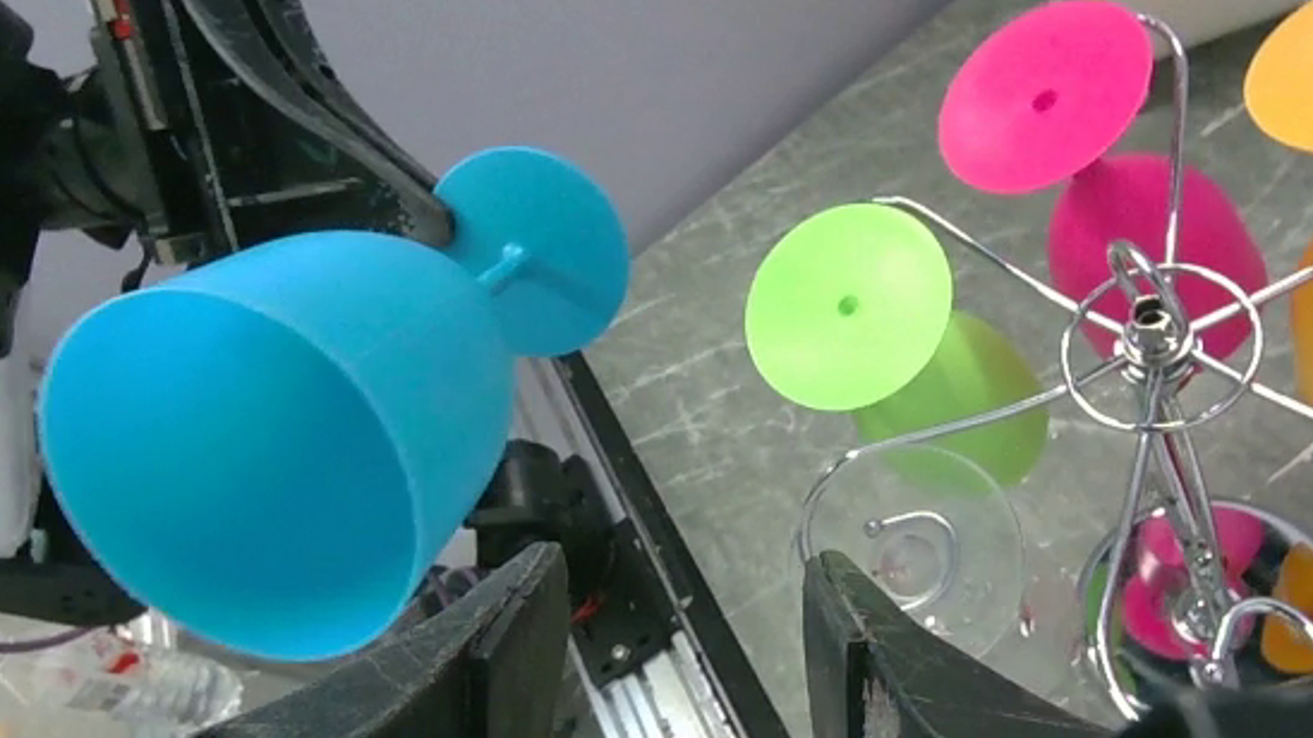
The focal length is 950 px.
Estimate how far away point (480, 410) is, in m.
0.205
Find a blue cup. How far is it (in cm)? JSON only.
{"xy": [276, 427], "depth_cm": 21.2}
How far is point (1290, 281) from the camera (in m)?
0.282
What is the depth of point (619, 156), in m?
0.839
